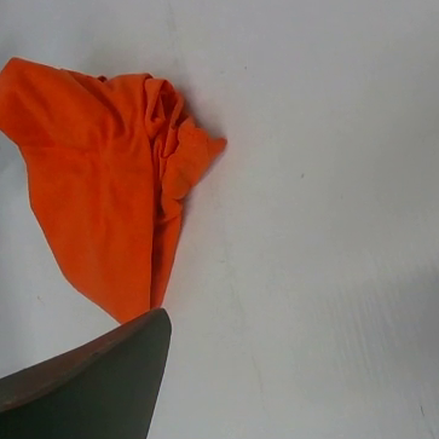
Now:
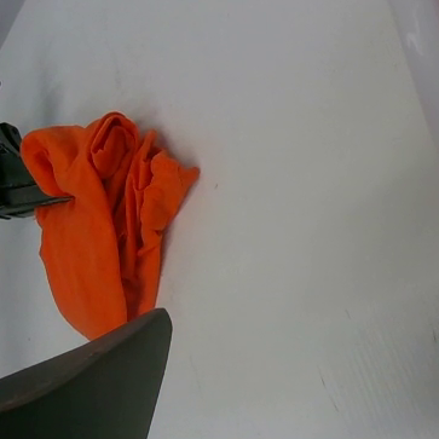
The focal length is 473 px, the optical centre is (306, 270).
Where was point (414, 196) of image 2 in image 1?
out of view
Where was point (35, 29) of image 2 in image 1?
out of view
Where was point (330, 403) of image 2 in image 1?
[429, 434]
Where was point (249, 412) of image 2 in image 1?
[325, 426]
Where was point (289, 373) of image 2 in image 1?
[380, 395]
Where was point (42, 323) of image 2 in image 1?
[57, 284]
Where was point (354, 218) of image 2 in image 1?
out of view
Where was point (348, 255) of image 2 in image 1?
out of view
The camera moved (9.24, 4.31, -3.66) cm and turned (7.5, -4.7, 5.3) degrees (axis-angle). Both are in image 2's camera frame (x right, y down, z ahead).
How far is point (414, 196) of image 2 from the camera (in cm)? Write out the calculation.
Same point in image 1: out of view, so can't triangulate
Estimated depth ≈ 27.0 cm
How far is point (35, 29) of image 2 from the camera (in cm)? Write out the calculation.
Same point in image 1: out of view, so can't triangulate
Estimated depth ≈ 60.8 cm
